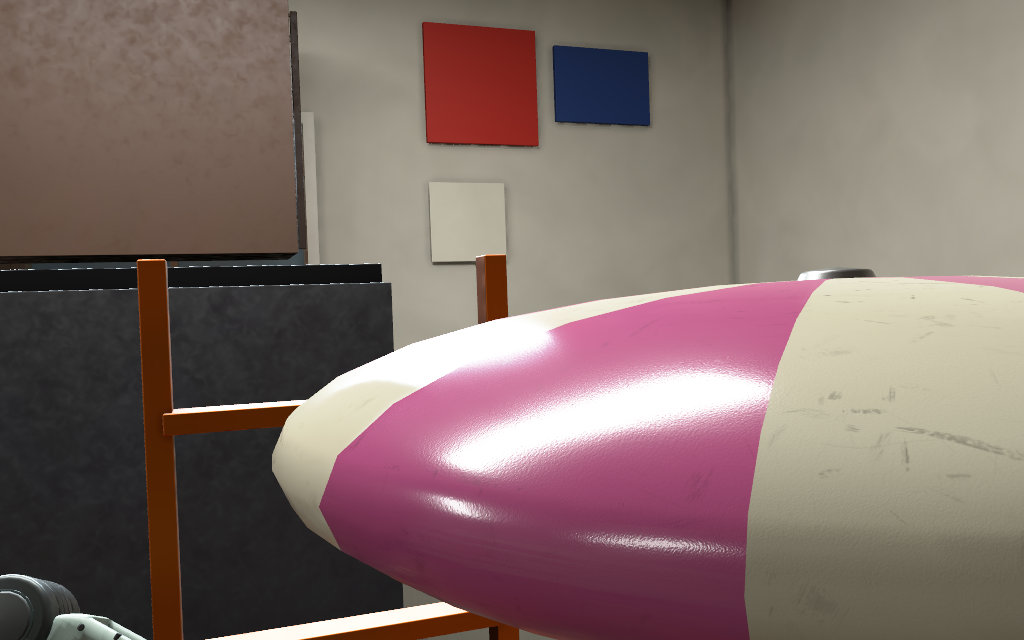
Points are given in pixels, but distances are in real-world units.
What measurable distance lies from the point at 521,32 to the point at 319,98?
0.836 m

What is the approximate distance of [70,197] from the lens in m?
2.202

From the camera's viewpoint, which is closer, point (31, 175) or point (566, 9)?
point (31, 175)

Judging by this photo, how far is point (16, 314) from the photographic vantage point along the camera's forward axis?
1882 mm

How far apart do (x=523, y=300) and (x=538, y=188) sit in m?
0.449

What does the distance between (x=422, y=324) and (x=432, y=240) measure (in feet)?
1.047

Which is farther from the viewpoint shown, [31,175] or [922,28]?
[922,28]

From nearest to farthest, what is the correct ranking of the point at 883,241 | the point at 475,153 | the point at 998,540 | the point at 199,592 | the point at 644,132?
1. the point at 998,540
2. the point at 199,592
3. the point at 883,241
4. the point at 475,153
5. the point at 644,132

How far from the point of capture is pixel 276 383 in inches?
81.65

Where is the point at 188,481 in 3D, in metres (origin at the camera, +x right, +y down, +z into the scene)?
(-0.774, 0.386, 2.007)

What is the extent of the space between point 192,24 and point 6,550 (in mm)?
1415

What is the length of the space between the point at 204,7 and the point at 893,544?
2494 millimetres

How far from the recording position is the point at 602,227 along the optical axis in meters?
3.422

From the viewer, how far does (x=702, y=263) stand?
358.4cm

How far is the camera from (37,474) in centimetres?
189.8

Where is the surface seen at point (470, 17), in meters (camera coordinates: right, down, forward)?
(-0.160, -1.163, 3.225)

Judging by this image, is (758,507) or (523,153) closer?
(758,507)

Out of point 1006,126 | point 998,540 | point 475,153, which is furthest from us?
point 475,153

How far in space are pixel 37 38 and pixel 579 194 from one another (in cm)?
194.3

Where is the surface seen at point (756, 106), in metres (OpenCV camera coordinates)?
(1.004, -0.877, 3.445)

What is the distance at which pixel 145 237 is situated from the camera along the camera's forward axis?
2.264 metres

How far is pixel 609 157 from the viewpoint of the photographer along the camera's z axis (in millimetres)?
3430

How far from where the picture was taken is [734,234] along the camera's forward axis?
3624 mm
